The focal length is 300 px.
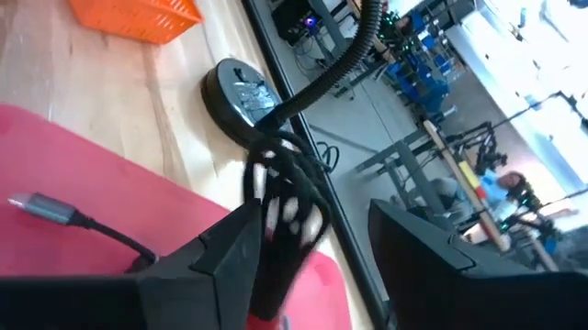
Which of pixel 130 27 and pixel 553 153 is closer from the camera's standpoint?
pixel 130 27

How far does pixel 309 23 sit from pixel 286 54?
0.454m

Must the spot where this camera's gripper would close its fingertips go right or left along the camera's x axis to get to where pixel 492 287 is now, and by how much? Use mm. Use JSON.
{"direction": "right", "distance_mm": 24}

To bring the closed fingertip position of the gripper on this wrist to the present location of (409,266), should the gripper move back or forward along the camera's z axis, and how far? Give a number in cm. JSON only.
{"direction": "back", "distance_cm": 3.2}

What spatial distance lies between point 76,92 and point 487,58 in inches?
198.06

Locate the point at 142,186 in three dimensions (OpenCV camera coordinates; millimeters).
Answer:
(-85, 13, 169)

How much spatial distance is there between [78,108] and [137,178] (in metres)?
0.108

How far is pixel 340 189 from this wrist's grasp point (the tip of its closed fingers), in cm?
239.1

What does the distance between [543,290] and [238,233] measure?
0.060 m

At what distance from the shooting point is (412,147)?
9.906 feet

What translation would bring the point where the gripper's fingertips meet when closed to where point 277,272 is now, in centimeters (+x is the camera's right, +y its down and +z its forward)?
(-1.6, 2.4, 0.5)

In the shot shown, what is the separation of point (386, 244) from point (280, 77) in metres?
0.467

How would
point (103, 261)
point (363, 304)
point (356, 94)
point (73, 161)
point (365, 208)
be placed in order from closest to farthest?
point (73, 161), point (103, 261), point (363, 304), point (365, 208), point (356, 94)

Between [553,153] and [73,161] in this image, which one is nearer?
[73,161]

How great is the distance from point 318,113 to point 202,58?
8.549 feet

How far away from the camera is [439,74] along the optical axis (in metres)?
4.378

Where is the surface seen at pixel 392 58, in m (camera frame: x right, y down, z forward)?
(1.117, -1.167, 3.314)

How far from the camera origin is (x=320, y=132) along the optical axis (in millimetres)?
2742

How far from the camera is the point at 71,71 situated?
23.4 cm

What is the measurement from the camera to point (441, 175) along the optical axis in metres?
2.845

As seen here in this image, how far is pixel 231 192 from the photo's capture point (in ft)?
0.993

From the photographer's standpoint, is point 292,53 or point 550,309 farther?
point 292,53

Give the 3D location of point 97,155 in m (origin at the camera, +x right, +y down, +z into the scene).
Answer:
(-0.098, -0.004, 0.149)

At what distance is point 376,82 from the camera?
499.4 centimetres

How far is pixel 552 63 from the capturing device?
12.383ft

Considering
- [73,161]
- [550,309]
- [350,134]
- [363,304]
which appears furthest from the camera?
[350,134]

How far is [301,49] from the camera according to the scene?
350.5 centimetres
